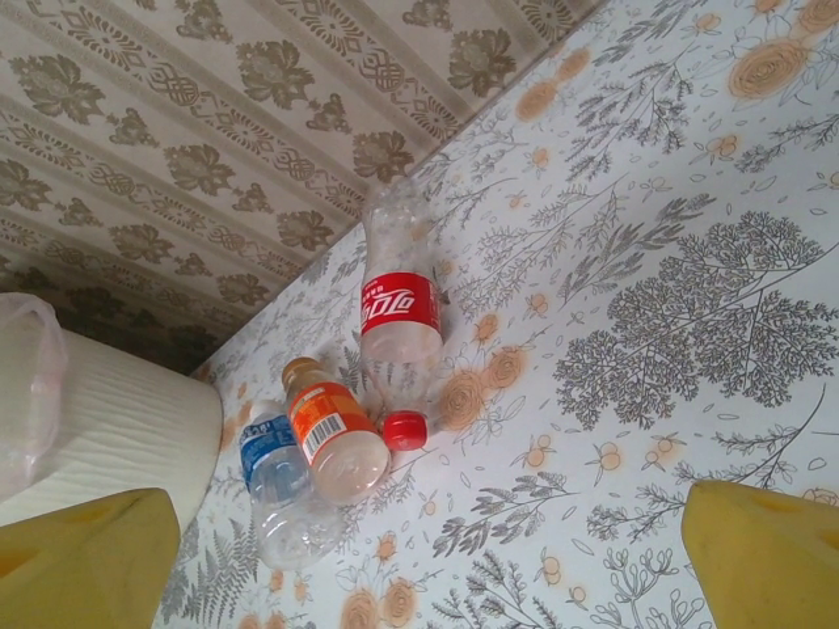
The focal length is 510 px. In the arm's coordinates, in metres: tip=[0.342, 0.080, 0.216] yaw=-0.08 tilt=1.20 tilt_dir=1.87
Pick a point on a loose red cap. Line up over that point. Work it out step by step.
Loose red cap: pixel (404, 429)
Where the gripper would land: (764, 590)
Gap right in the image ≈ -0.168 m
Gap up in the image ≈ 0.110 m
Image right, in the arm's axes = (cos(yaw), sin(yaw)) = (cos(-0.08), sin(-0.08)) = (0.997, -0.080)
Image up, in the arm's axes = (-sin(yaw), cos(yaw)) = (0.080, 0.997)
Move = gap right × image right + gap up × image up = -0.168 × (0.997, -0.080) + 0.110 × (0.080, 0.997) = (-0.159, 0.123) m
Target = tip + move = (0.342, 0.080) + (-0.159, 0.123) = (0.183, 0.203) m
Distance to move = √((-0.159)² + 0.123²) = 0.201 m
Already lined up (within 0.02 m)? 0.201 ≥ 0.02, so no
